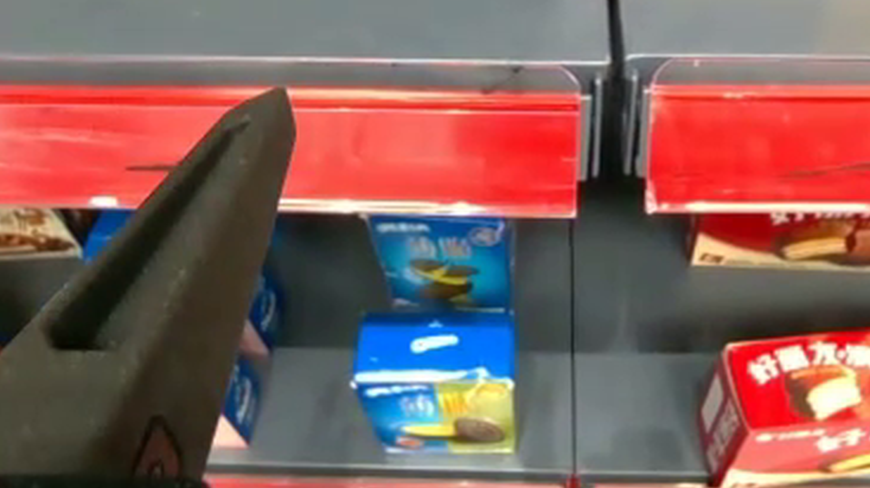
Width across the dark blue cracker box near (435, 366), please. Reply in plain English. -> From the image, the width of the dark blue cracker box near (435, 366) is estimated at 95 millimeters.
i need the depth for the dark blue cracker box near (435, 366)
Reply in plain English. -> Along the camera's viewing axis, the dark blue cracker box near (435, 366) is 465 millimeters out.
